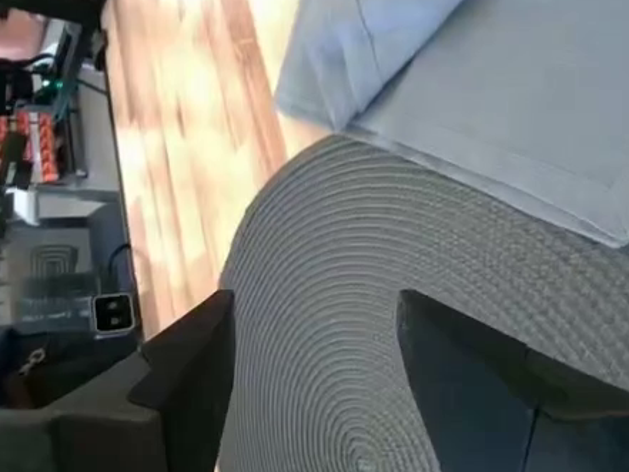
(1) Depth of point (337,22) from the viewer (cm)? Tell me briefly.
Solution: Point (337,22) lies at roughly 27.3 cm from the camera.
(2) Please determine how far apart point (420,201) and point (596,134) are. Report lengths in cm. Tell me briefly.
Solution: A string stretched from point (420,201) to point (596,134) would measure 7.8 cm.
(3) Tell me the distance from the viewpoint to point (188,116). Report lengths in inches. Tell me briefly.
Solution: The distance between the lens and point (188,116) is 16.7 in.
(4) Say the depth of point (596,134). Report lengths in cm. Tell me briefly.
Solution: Seen from the camera, point (596,134) lies at a depth of 17.6 cm.
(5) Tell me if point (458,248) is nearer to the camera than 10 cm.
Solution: no
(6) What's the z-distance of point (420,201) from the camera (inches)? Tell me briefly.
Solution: Seen from the camera, point (420,201) lies at a depth of 9.1 in.
